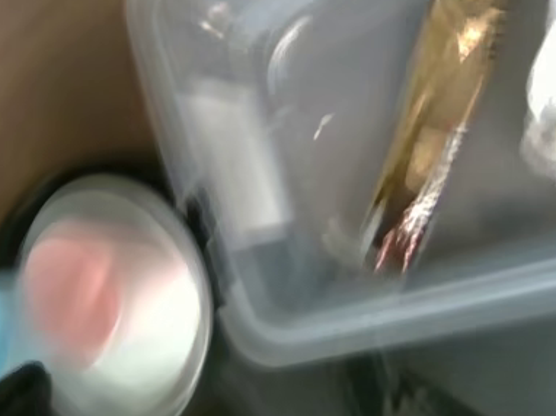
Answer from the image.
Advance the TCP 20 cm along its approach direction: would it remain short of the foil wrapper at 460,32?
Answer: No.
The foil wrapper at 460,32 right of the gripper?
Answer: Yes.
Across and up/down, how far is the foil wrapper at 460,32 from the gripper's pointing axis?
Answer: 11.6 cm to the right, 5.8 cm up.
